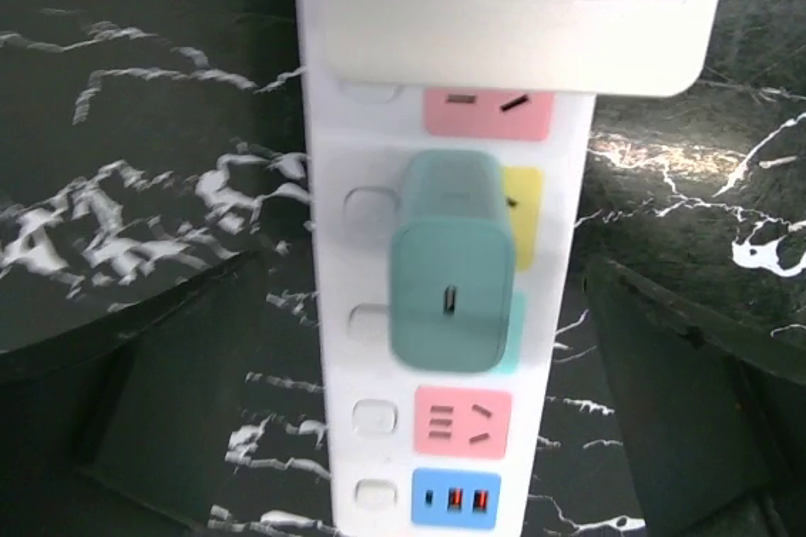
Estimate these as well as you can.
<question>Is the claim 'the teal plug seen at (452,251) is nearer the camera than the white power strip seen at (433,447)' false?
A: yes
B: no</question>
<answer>B</answer>
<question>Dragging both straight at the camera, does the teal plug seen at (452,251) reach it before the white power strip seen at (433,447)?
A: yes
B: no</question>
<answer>A</answer>
